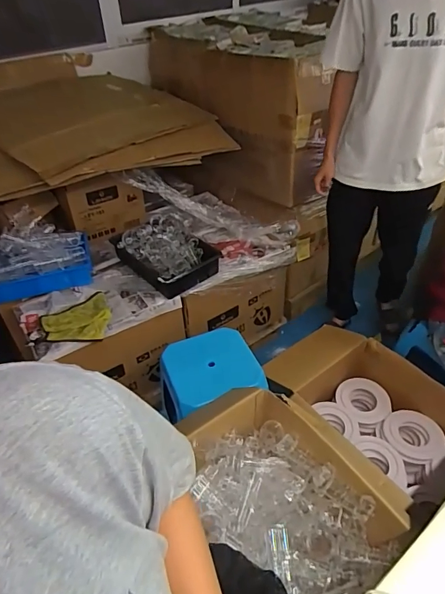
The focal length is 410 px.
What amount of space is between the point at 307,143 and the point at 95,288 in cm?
99.9

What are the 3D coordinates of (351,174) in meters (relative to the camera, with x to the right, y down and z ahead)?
(0.469, -0.445, 1.491)

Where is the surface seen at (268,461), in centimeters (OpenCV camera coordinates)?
(11.7, 41.9, 101.7)

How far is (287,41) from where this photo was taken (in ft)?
5.772

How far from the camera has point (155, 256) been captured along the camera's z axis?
5.069ft

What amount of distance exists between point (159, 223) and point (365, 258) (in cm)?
125.8

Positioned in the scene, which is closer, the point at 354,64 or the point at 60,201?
the point at 354,64

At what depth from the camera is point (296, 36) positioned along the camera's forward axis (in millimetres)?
1769

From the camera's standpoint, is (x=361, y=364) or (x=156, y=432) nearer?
(x=156, y=432)

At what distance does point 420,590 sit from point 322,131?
5.020 feet

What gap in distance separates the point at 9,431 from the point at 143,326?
1.275 m

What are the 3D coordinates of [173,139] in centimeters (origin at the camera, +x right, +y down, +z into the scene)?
(-18.6, -60.0, 157.4)

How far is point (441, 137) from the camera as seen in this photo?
1335 millimetres

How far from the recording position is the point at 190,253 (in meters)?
1.605

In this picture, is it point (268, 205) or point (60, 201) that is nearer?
point (60, 201)

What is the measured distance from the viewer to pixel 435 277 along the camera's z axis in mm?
1846

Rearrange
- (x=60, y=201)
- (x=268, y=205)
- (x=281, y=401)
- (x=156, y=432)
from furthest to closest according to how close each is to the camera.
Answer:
(x=268, y=205) > (x=60, y=201) > (x=281, y=401) > (x=156, y=432)

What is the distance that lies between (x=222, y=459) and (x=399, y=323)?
1.390 meters

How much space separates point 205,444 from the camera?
38.71 inches

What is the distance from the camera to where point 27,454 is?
21.6 cm

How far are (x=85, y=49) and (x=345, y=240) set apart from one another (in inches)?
59.93

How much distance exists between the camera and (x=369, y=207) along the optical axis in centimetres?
156.3

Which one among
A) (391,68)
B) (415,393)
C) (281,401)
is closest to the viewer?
(281,401)
